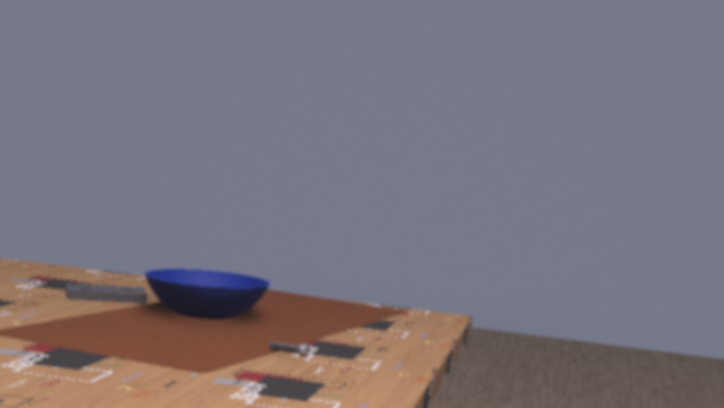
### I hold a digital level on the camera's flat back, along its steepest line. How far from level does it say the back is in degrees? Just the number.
87

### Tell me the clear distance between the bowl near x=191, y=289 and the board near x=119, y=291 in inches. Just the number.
1

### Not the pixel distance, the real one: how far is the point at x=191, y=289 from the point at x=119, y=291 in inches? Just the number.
6

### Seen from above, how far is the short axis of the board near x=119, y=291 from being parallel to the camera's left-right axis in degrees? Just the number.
74

